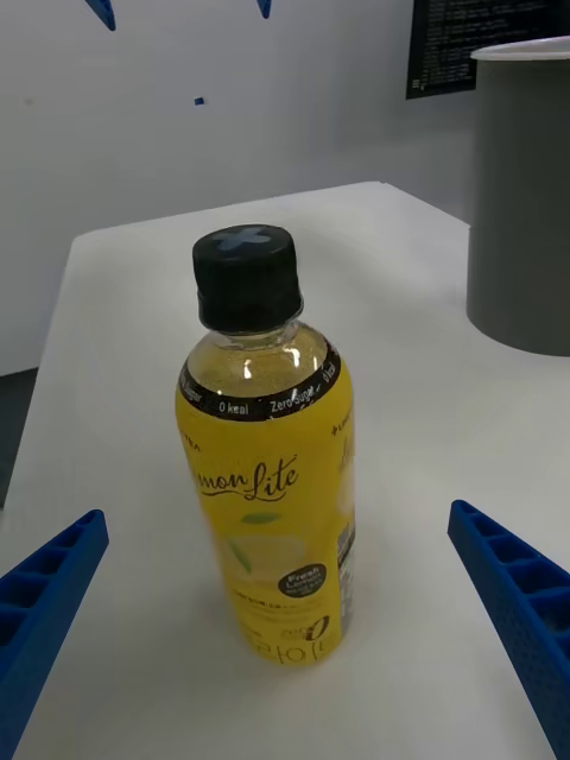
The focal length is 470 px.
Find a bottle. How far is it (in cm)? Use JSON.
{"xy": [266, 475], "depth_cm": 14.5}
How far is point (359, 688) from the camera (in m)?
0.219
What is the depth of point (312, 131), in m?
1.654
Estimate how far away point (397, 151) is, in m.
1.792
